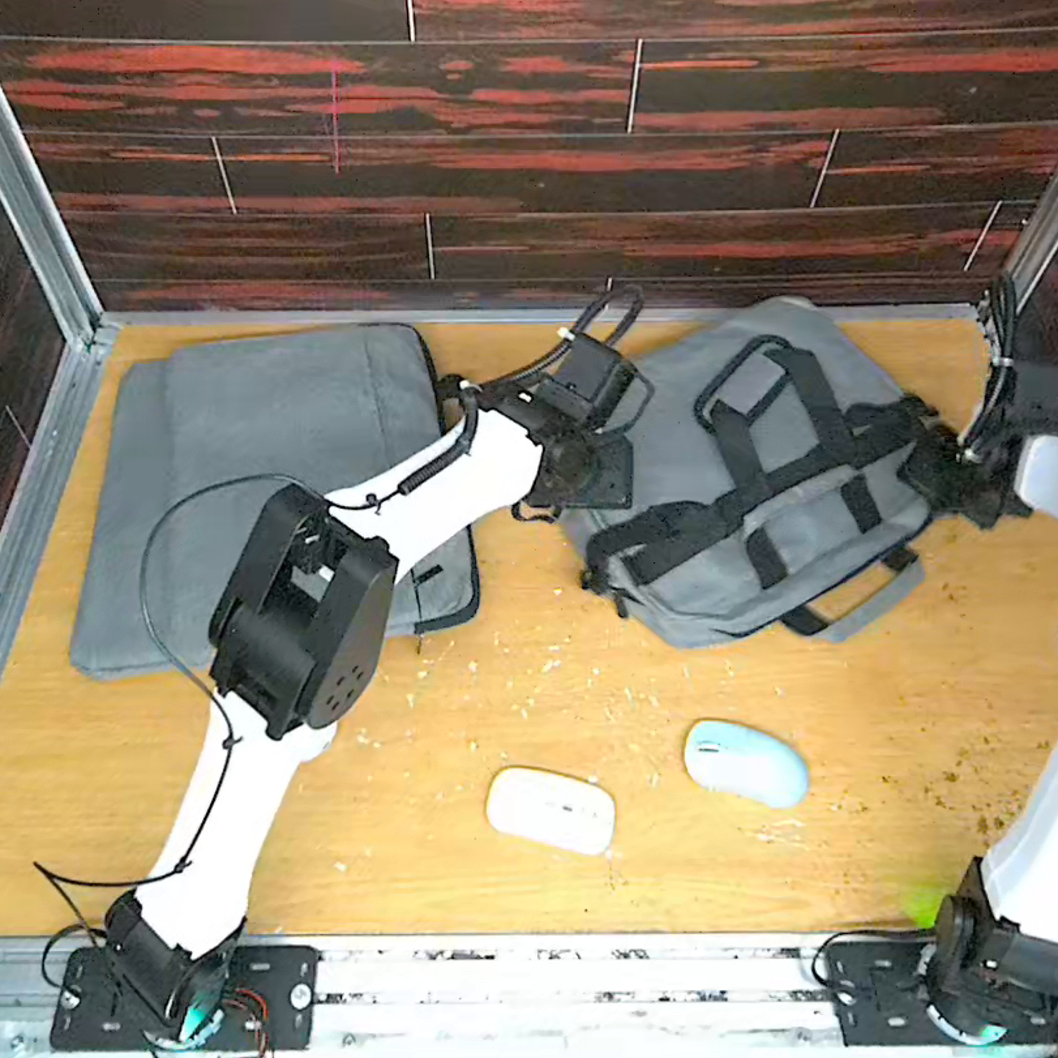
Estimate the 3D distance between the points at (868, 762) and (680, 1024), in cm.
28.5
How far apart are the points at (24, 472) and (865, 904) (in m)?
0.979
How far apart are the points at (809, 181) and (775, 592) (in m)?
0.474
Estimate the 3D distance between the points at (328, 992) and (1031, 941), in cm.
51.7
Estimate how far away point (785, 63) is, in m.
0.957
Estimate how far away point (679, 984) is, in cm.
76.3
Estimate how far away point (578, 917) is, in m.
0.795
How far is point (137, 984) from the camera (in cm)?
65.2
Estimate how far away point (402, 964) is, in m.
0.782
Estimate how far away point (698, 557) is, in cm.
94.3
